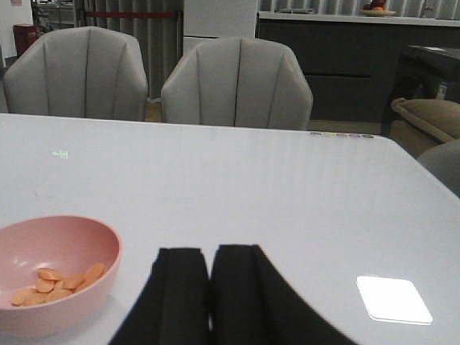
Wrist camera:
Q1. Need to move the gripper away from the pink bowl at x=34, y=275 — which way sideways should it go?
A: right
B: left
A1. A

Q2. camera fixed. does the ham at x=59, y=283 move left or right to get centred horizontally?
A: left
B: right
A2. B

